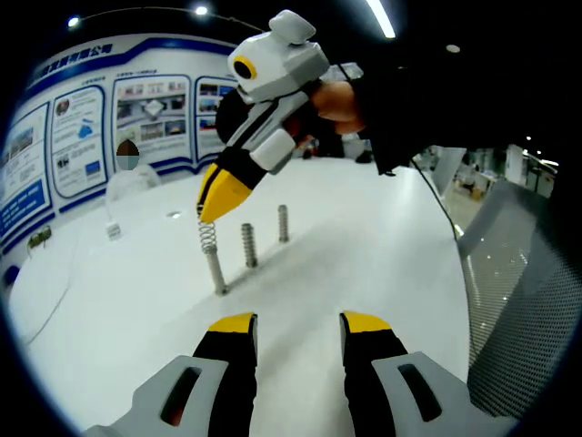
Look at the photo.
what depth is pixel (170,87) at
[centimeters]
Approx. 137.5cm
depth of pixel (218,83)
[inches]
Approx. 71.6in
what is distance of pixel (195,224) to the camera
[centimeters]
Approx. 36.7cm
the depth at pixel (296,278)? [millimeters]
Approx. 225mm
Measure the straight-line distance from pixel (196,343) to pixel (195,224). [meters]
Approx. 0.285m
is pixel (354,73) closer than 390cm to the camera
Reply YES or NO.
YES
